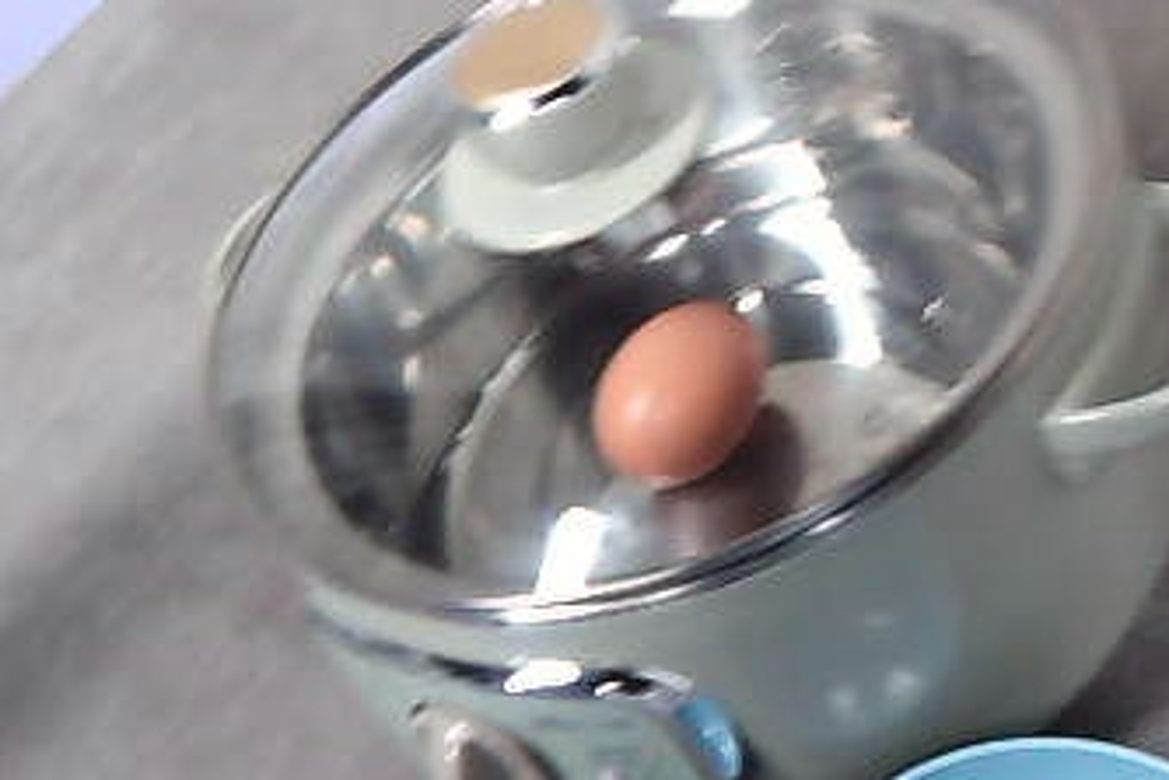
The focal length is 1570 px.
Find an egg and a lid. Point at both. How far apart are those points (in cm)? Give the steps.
Egg: pixel (680, 383), depth ≈ 43.2 cm
Lid: pixel (831, 124), depth ≈ 45.2 cm
Difference in the image plane ≈ 8.8 cm
Depth difference = 45.2 − 43.2 = 2.0 cm
Straight-line distance = √(difference in the image plane² + depth difference²) = √(8.8² + 2.0²) = 9.0 cm
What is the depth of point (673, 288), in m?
0.49
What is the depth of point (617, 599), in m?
0.34
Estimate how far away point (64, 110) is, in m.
0.86
